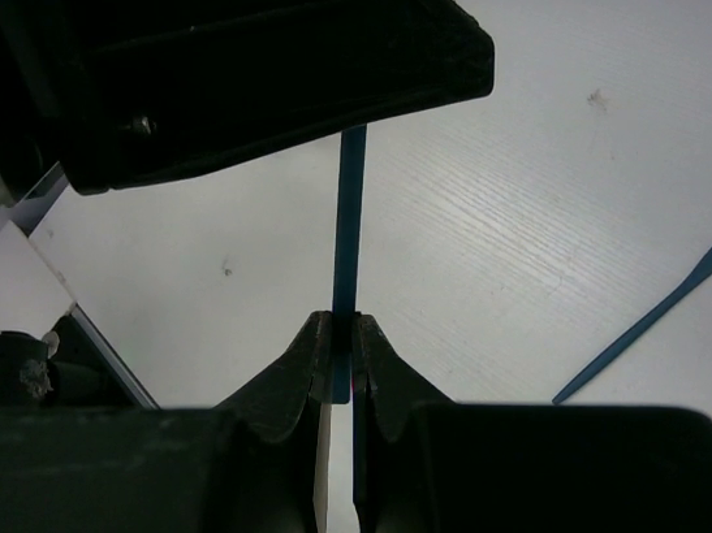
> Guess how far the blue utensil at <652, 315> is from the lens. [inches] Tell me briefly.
From the lens, the blue utensil at <652, 315> is about 13.7 in away.
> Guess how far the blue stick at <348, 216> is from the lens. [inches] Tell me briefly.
From the lens, the blue stick at <348, 216> is about 5.1 in away.
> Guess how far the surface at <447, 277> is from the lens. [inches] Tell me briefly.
From the lens, the surface at <447, 277> is about 16.2 in away.
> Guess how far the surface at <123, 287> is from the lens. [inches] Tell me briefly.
From the lens, the surface at <123, 287> is about 21.2 in away.
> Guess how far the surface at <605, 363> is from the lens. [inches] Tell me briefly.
From the lens, the surface at <605, 363> is about 13.8 in away.
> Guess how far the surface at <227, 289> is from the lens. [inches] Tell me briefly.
From the lens, the surface at <227, 289> is about 19.2 in away.
